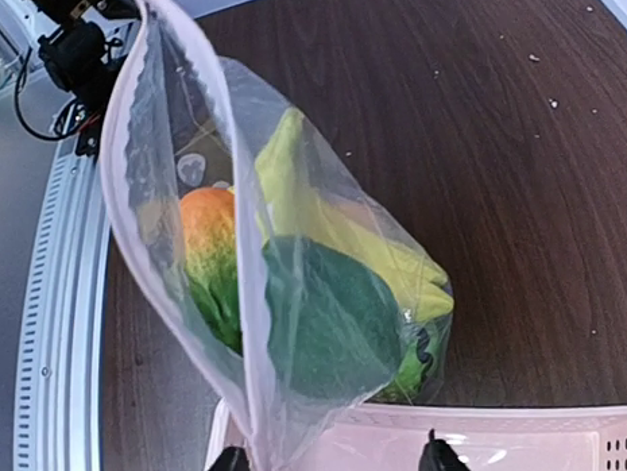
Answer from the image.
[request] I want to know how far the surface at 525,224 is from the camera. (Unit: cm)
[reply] 38.9cm
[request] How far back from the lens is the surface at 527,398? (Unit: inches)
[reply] 12.6in
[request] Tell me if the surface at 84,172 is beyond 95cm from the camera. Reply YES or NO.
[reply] NO
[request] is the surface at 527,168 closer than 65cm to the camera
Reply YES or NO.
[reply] YES
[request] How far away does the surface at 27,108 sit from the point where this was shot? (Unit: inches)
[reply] 27.1in
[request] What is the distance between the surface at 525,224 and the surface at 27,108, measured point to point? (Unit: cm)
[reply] 79.7cm
